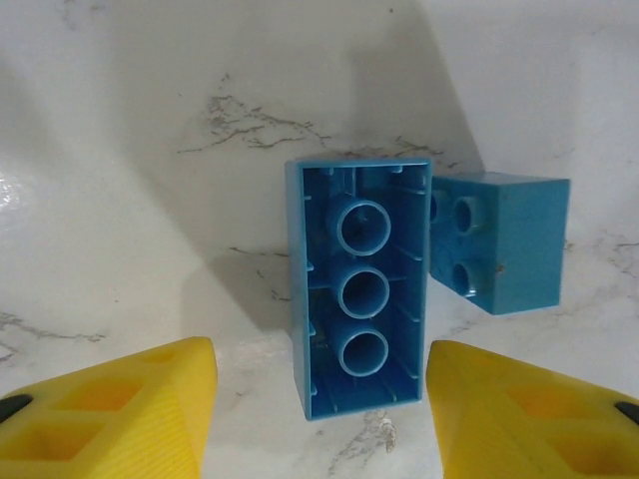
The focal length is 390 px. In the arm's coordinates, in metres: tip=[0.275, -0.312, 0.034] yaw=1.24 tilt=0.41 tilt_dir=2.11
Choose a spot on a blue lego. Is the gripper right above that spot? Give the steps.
Blue lego: pixel (361, 284)
Spot straight below the gripper: (319, 354)
Error right in the image: about 0.012 m
Error up in the image: about 0.017 m
Image right, in the arm's axes = (cos(yaw), sin(yaw)) = (cos(1.24), sin(1.24)) = (0.325, 0.946)
Image up, in the arm's axes = (-sin(yaw), cos(yaw)) = (-0.946, 0.325)
Move = error right * image right + error up * image up = 0.012 * (0.325, 0.946) + 0.017 * (-0.946, 0.325) = (-0.012, 0.017) m
New position = tip + move = (0.275, -0.312) + (-0.012, 0.017) = (0.263, -0.295) m
Distance to move = sqrt((-0.012)^2 + 0.017^2) = 0.021 m
Lined up (within 0.02 m)? 0.021 >= 0.02, so no
